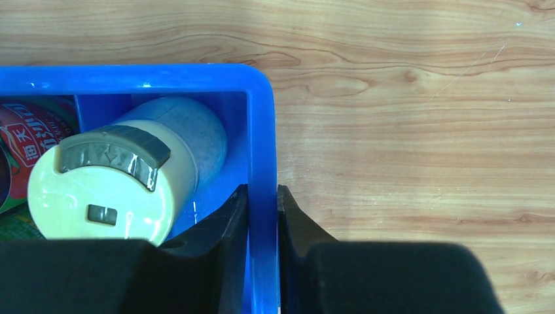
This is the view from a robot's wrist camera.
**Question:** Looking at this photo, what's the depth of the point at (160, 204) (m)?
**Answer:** Maybe 0.093 m.

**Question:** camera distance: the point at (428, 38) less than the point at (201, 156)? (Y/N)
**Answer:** N

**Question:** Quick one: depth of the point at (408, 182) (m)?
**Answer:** Roughly 0.220 m from the viewpoint.

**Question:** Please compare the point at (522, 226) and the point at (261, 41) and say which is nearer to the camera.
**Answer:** The nearer one is the point at (261, 41).

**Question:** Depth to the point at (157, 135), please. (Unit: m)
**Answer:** About 0.106 m from the camera.

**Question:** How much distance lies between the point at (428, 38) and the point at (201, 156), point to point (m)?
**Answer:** I'd say 0.175 m.

